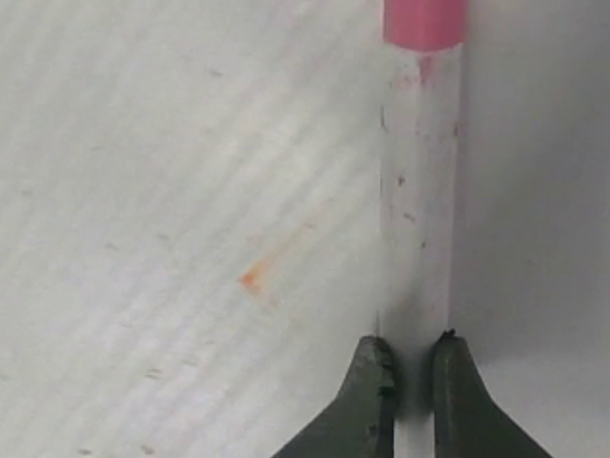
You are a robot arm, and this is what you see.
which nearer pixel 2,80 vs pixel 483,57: Pixel 483,57
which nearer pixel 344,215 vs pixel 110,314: Pixel 344,215
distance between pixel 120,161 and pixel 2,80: 2.5 cm
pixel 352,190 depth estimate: 13.9 cm
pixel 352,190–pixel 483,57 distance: 3.4 cm
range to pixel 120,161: 15.0 cm
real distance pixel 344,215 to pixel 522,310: 3.8 cm
